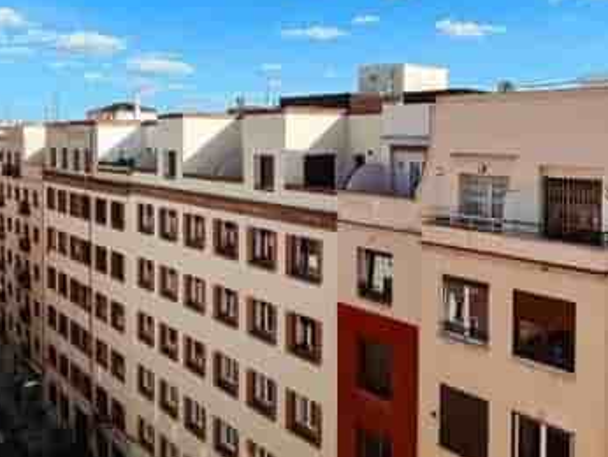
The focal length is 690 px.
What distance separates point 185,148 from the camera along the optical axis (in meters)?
31.5

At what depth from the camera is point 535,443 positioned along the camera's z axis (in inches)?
695

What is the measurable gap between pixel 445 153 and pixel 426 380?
21.3 ft

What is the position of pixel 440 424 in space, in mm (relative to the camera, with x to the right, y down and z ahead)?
(3821, 5380, 19970)

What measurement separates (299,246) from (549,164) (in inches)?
411

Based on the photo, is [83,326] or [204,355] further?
[83,326]

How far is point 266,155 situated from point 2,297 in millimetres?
39479

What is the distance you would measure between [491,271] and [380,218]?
4.58 metres

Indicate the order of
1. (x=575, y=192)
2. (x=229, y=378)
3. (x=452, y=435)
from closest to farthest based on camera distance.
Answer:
1. (x=575, y=192)
2. (x=452, y=435)
3. (x=229, y=378)

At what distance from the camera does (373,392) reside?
883 inches

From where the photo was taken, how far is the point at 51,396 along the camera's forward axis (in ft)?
160

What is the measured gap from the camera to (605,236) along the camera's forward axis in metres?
15.6

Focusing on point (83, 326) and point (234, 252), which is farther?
point (83, 326)

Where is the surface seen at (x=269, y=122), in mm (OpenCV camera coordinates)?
(-1264, -4013, 25639)

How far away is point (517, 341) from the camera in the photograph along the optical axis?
17.6 m

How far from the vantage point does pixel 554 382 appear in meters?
16.8

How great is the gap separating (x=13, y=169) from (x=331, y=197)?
36.3 meters

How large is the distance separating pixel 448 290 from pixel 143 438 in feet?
75.9

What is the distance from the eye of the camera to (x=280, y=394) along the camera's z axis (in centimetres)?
2652

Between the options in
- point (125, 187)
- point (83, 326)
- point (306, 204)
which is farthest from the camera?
point (83, 326)

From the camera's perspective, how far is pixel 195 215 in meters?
30.7

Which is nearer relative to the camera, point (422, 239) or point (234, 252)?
point (422, 239)

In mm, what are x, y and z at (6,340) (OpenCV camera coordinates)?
(-23704, 8673, 57411)
